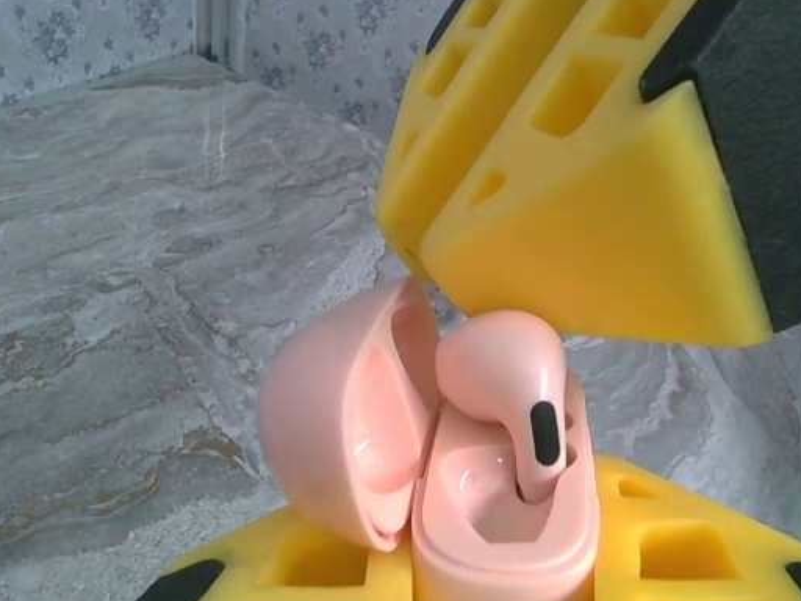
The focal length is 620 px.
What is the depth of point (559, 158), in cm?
6.4
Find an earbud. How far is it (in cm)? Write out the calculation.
Position in the image: (501, 365)
Edge pixels: (467, 321), (565, 449)
Apparent size = √((565 − 467)² + (449 − 321)²) = 161 px
Real size ≈ 1.9 cm
Depth = focal length × real size ÷ apparent size = 620 × 1.9 ÷ 161 = 7.3 cm
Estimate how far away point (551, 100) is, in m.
0.072
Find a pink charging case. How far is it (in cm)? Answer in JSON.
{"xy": [368, 454], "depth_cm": 6.3}
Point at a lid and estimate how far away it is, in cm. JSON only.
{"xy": [351, 393], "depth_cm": 6.2}
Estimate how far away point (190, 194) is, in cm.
49.7
